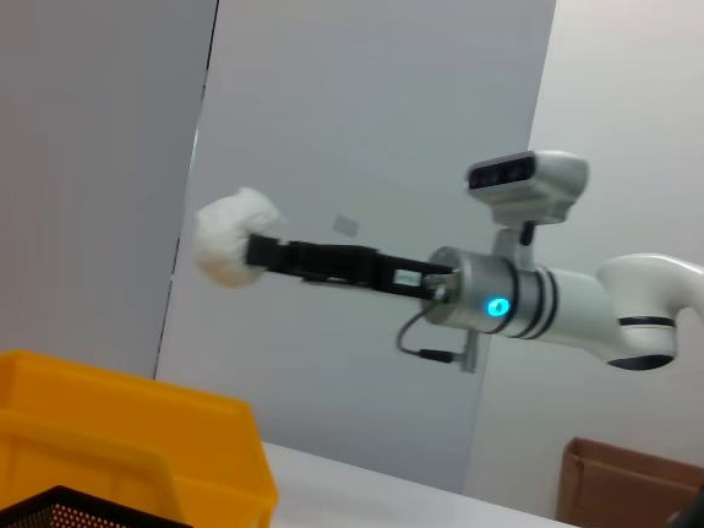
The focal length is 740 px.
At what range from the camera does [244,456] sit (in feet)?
1.721

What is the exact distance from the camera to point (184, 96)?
0.864 meters

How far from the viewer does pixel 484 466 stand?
252.1cm

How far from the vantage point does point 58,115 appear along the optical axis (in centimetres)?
64.8

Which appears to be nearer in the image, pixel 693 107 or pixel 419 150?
pixel 419 150

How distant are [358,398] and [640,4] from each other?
2189mm

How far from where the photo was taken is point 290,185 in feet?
2.979

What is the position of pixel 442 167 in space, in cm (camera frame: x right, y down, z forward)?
(10.9, -11.7, 90.3)

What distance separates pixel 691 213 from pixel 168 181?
213.7 cm

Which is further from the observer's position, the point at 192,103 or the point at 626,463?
the point at 626,463

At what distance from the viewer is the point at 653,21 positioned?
2571mm

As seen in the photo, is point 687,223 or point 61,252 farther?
point 687,223

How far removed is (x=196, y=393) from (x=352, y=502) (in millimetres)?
236

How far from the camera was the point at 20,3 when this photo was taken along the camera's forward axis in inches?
22.94

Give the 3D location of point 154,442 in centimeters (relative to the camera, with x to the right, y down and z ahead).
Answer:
(-14.1, 12.8, 53.3)

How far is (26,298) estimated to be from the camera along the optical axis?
25.39 inches

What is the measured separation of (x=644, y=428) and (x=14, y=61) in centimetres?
237.6

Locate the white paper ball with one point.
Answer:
(233,237)
